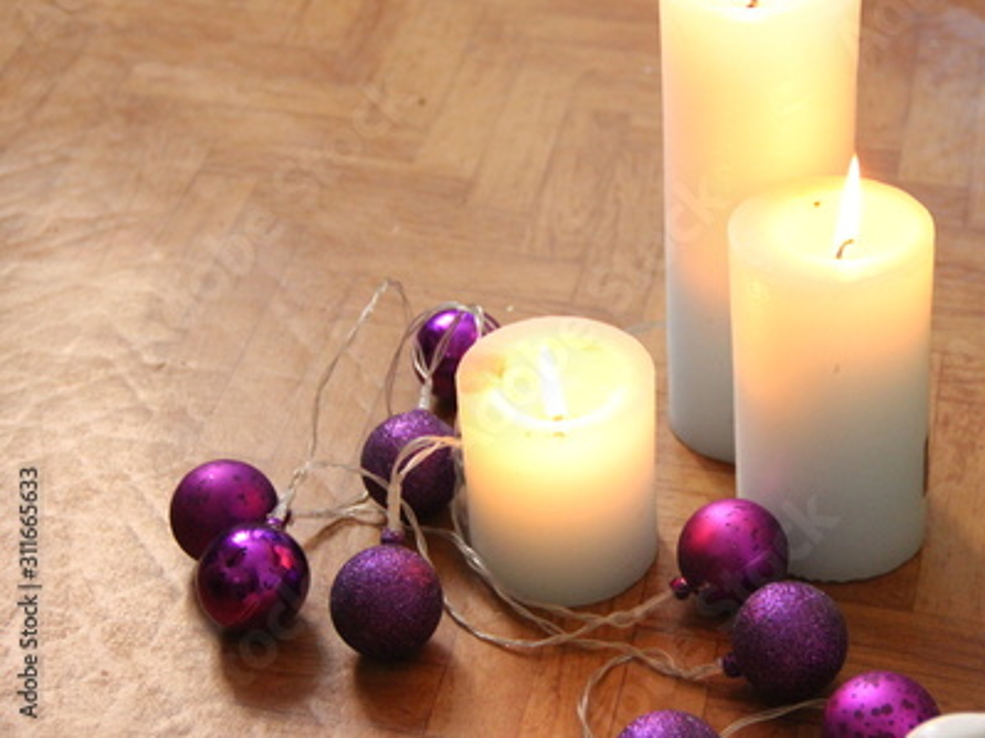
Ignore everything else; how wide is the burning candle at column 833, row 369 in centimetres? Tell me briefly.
Best guess: 6.7 centimetres.

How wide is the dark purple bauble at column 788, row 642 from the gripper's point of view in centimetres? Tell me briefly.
3.9 centimetres

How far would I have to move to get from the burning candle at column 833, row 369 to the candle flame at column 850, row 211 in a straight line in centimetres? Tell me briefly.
Somewhere around 5.4 centimetres.

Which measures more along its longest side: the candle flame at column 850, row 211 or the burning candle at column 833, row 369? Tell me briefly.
the burning candle

